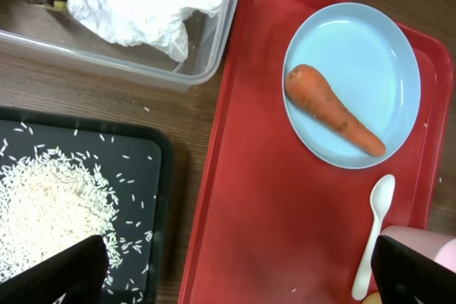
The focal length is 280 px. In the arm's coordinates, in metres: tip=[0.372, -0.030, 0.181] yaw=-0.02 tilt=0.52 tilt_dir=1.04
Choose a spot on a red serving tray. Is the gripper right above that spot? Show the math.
Red serving tray: pixel (250, 210)
Where the gripper would land: (189, 184)
Offset right in the image ≈ 0.065 m
Offset up in the image ≈ -0.030 m
Image right, in the arm's axes = (cos(yaw), sin(yaw)) = (cos(-0.02), sin(-0.02)) = (1.000, -0.020)
Image up, in the arm's axes = (-sin(yaw), cos(yaw)) = (0.020, 1.000)
Move = offset right × image right + offset up × image up = 0.065 × (1.000, -0.020) + (-0.030) × (0.020, 1.000) = (0.064, -0.031) m
Target = tip + move = (0.372, -0.030) + (0.064, -0.031) = (0.436, -0.061) m
Length of the move = √(0.064² + (-0.031)²) = 0.071 m
Lined up (within 0.02 m)? 0.071 ≥ 0.02, so no
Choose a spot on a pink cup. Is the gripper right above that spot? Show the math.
Pink cup: pixel (444, 252)
Where the gripper would land: (189, 184)
Offset right in the image ≈ 0.240 m
Offset up in the image ≈ -0.062 m
Image right, in the arm's axes = (cos(yaw), sin(yaw)) = (cos(-0.02), sin(-0.02)) = (1.000, -0.020)
Image up, in the arm's axes = (-sin(yaw), cos(yaw)) = (0.020, 1.000)
Move = offset right × image right + offset up × image up = 0.240 × (1.000, -0.020) + (-0.062) × (0.020, 1.000) = (0.239, -0.067) m
Target = tip + move = (0.372, -0.030) + (0.239, -0.067) = (0.611, -0.097) m
Length of the move = √(0.239² + (-0.067)²) = 0.248 m
Lined up (within 0.02 m)? 0.248 ≥ 0.02, so no
